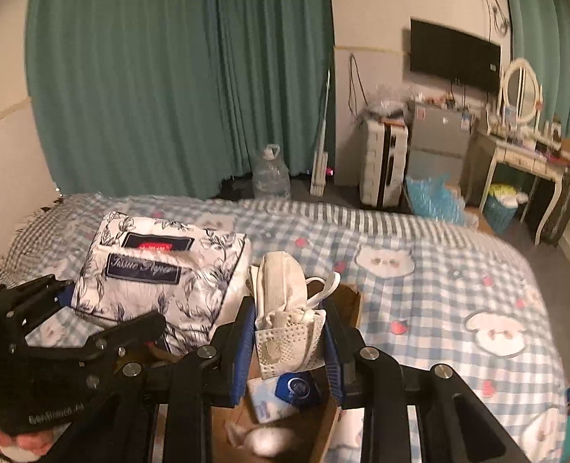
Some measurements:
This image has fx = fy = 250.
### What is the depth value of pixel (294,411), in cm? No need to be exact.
21 centimeters

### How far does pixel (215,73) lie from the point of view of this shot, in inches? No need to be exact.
66 inches

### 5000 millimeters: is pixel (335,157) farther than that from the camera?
Nope

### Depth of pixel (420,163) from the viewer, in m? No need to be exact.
1.39 meters

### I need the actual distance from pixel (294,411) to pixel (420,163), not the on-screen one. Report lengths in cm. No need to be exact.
158 centimeters

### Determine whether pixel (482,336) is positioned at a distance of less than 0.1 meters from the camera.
Nope

